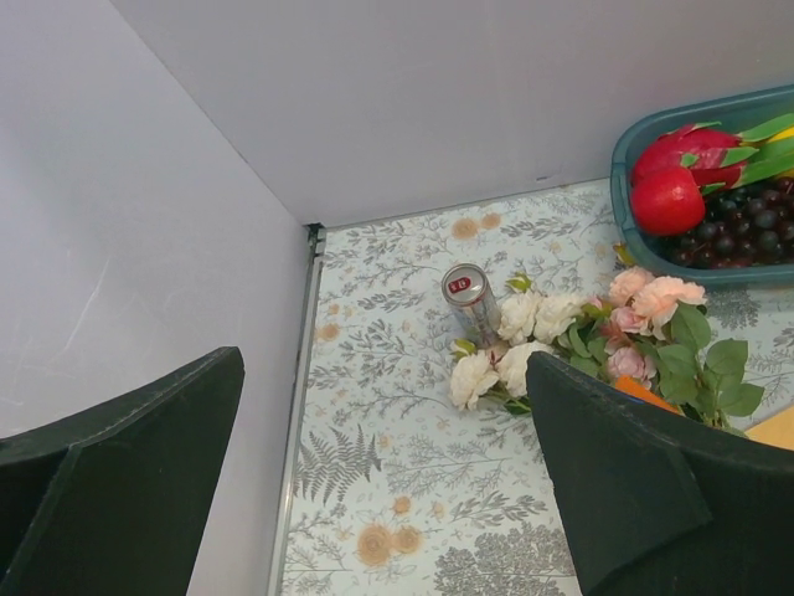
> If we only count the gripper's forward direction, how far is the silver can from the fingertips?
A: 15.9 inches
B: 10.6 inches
B
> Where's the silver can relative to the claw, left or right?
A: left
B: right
B
